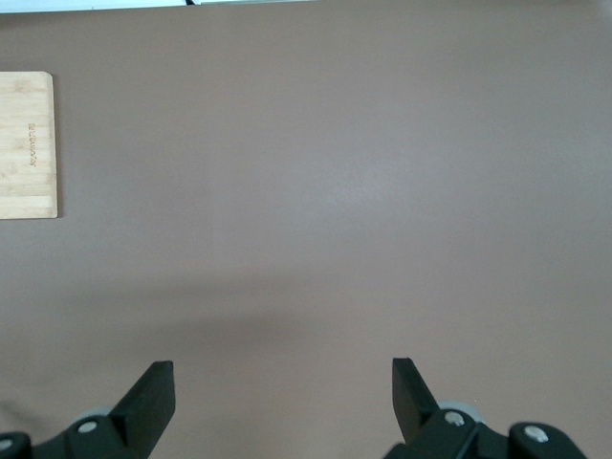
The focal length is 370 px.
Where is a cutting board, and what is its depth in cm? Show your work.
Location: (29, 172)
Endpoints: (28, 72), (28, 217)
Size in the image = 217 - 72 = 145 px
True size ≈ 23.6 cm
Distance from the camera = focal length · true size / size in the image = 370 · 23.6 / 145 = 60.2 cm
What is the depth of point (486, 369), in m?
0.637
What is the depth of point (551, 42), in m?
0.623
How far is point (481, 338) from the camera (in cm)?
63.5
